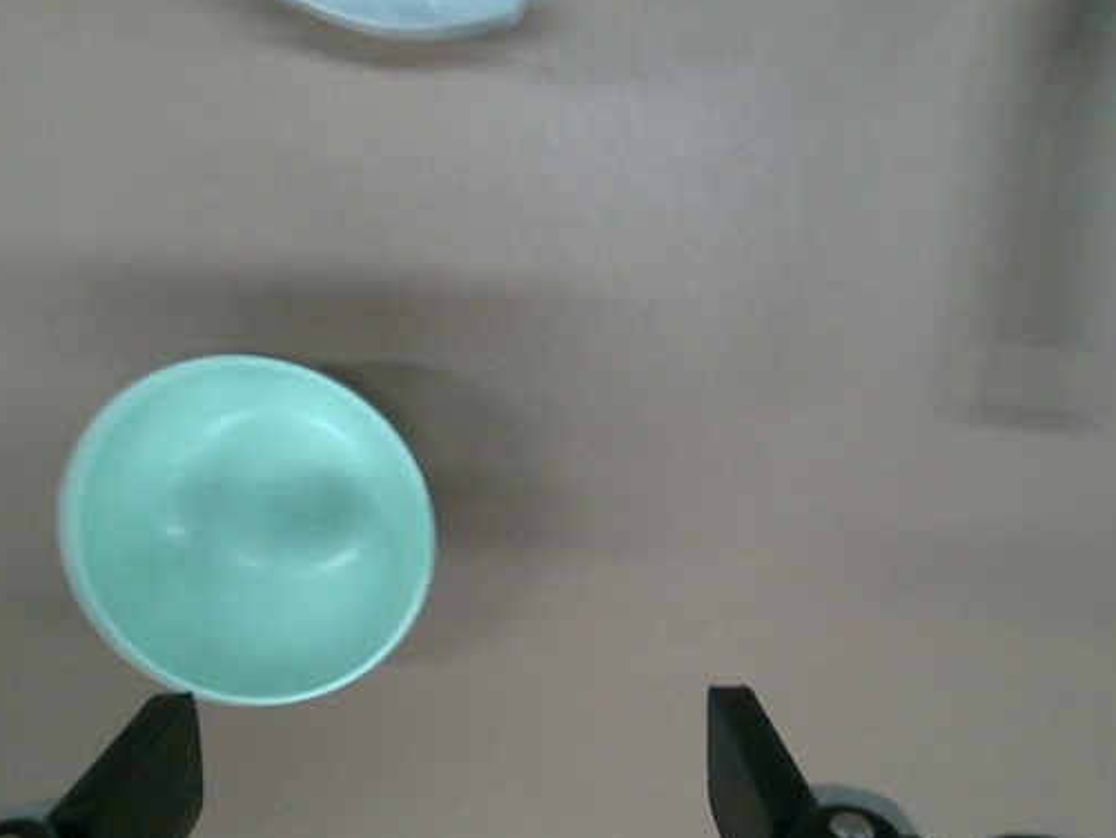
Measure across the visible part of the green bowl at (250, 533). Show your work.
Actual span ≈ 13.6 cm
Opposite edges: (246, 357), (246, 703)
Span in the image = 703 − 357 = 346 px
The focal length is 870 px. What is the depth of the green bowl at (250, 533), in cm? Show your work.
Depth = focal length × actual span / span in the image = 870 × 13.6 / 346 = 34.2 cm
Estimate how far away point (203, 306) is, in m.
0.35
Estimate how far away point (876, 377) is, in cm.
35.5
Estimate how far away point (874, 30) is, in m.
0.33
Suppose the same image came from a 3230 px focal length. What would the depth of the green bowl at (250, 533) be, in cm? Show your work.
Depth = focal length × actual span / span in the image = 3230 × 13.6 / 346 = 127.0 cm
